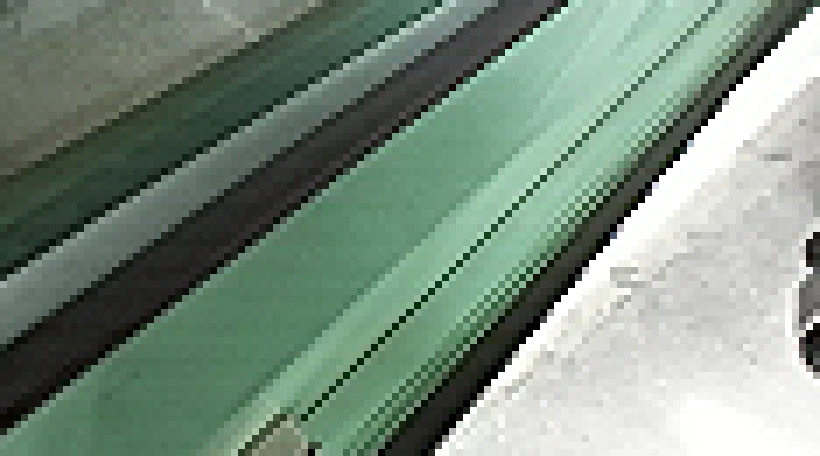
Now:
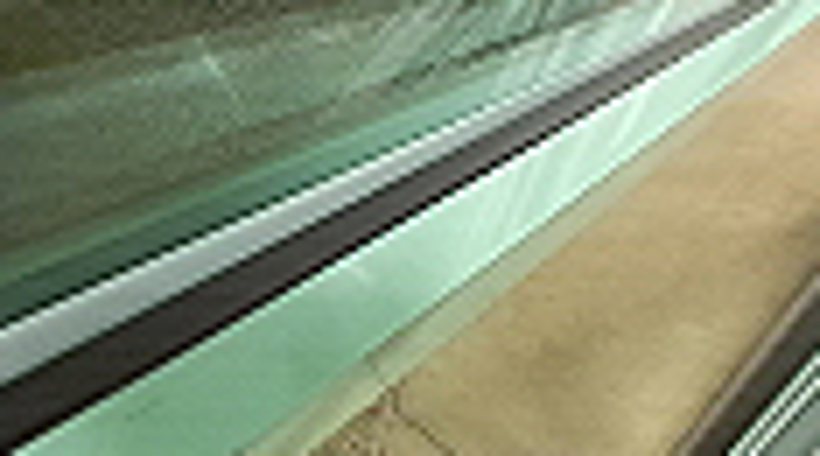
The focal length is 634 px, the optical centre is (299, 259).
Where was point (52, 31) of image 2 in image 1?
out of view
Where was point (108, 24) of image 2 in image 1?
out of view
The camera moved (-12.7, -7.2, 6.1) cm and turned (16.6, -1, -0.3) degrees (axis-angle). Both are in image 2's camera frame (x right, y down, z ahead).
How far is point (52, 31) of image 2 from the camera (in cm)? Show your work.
Match in image 1: out of view, so can't triangulate
Estimated depth ≈ 12.0 cm
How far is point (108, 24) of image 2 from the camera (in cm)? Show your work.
Match in image 1: out of view, so can't triangulate
Estimated depth ≈ 12.7 cm
